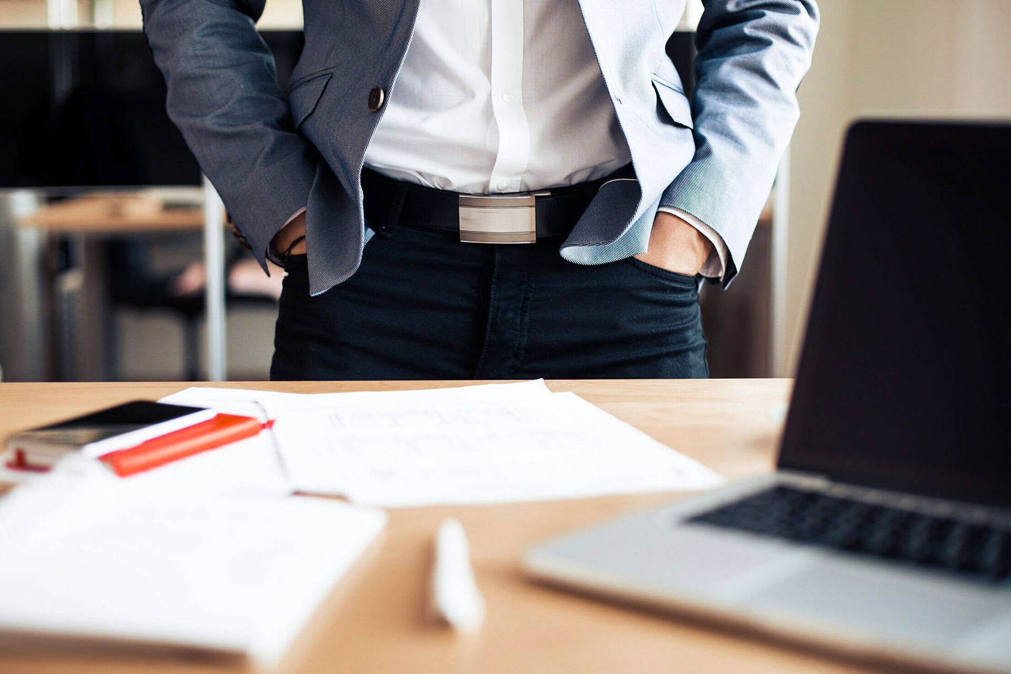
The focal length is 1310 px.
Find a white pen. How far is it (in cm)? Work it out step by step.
Location: (455, 579)
Edge pixels: (445, 519), (464, 631)
Apparent span = √((464 − 445)² + (631 − 519)²) = 114 px
Real span ≈ 5.7 cm
Depth = focal length × real span ÷ apparent span = 1310 × 5.7 ÷ 114 = 65.5 cm
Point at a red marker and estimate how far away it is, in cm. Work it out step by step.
Location: (184, 443)
Edge pixels: (107, 465), (273, 420)
Apparent span = √((273 − 107)² + (465 − 420)²) = 172 px
Real span ≈ 11.0 cm
Depth = focal length × real span ÷ apparent span = 1310 × 11.0 ÷ 172 = 83.8 cm
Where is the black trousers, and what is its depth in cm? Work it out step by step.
Location: (488, 317)
Edge pixels: (279, 314), (701, 320)
Apparent span = √((701 − 279)² + (320 − 314)²) = 422 px
Real span ≈ 40.7 cm
Depth = focal length × real span ÷ apparent span = 1310 × 40.7 ÷ 422 = 126.3 cm
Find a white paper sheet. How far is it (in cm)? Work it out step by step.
Location: (474, 451)
Edge pixels: (280, 442), (720, 478)
Apparent span = √((720 − 280)² + (478 − 442)²) = 441 px
Real span ≈ 28.7 cm
Depth = focal length × real span ÷ apparent span = 1310 × 28.7 ÷ 441 = 85.3 cm
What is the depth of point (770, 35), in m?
1.365
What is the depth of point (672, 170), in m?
1.250
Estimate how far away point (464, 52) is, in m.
1.254
